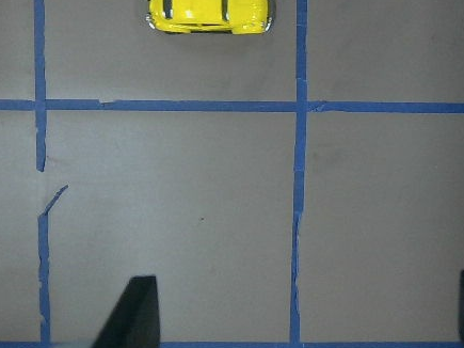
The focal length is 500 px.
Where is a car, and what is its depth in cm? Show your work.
Location: (182, 8)
Edge pixels: (148, 6), (272, 6)
Span in pixels = 272 - 148 = 124 px
Physical span: about 11.0 cm
Depth = focal length * physical span / span in pixels = 500 * 11.0 / 124 = 44.4 cm
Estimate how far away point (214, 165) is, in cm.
47.5
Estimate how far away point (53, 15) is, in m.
0.46
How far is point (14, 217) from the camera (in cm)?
47.6
